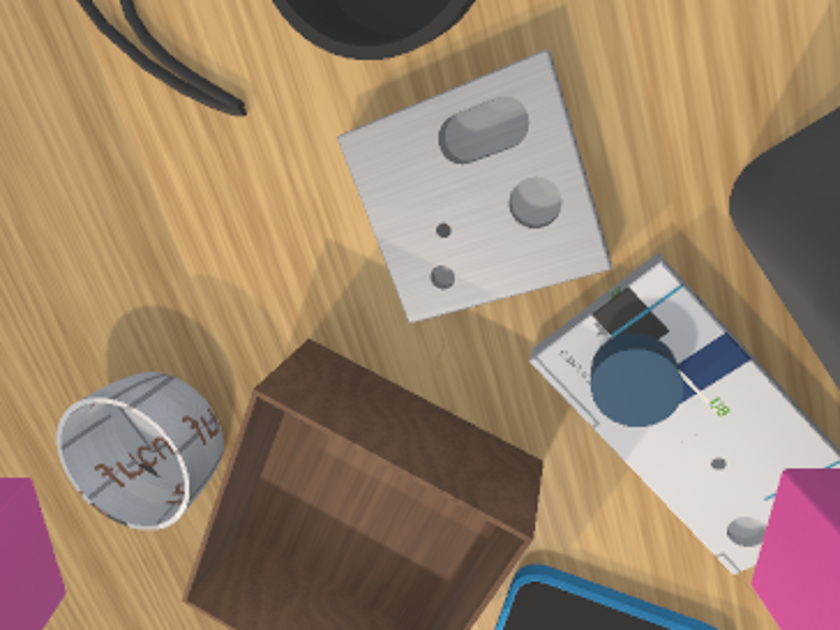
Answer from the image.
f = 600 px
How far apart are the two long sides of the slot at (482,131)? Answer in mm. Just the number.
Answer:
14
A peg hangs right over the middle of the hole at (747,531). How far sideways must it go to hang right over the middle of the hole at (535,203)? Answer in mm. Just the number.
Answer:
120
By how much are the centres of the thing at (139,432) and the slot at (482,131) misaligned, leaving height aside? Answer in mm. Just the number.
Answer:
176
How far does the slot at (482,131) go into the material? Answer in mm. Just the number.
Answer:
9
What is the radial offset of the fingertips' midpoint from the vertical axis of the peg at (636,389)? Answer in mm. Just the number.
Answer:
43
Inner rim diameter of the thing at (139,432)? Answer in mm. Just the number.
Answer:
54
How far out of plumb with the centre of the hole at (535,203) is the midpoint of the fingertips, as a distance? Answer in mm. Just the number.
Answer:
31
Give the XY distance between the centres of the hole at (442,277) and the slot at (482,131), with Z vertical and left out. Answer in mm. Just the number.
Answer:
43
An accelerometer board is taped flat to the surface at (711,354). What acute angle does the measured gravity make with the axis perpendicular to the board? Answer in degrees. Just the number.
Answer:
0
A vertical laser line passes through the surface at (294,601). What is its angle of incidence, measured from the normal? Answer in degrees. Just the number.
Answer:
90
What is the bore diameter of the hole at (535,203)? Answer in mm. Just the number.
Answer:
14
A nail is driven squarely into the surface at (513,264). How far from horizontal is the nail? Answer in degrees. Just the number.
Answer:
90
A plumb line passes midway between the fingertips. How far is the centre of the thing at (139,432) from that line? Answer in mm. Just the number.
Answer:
154
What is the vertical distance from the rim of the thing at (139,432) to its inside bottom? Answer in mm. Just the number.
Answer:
24
